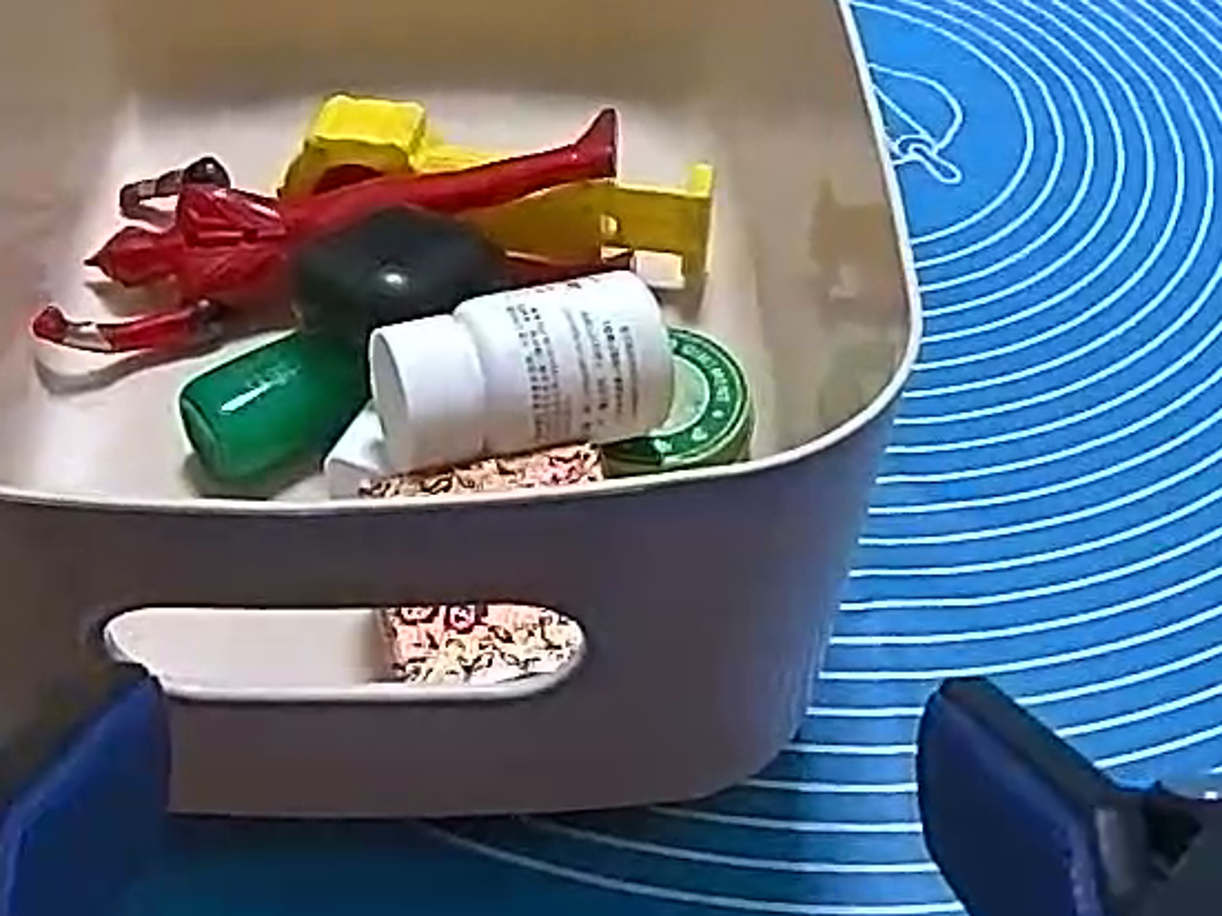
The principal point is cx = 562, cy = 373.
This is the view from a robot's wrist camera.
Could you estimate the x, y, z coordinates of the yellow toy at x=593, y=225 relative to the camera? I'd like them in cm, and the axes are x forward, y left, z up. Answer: (43.3, -0.9, 2.2)
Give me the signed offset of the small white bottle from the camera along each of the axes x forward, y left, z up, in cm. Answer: (35.3, 0.3, -1.2)
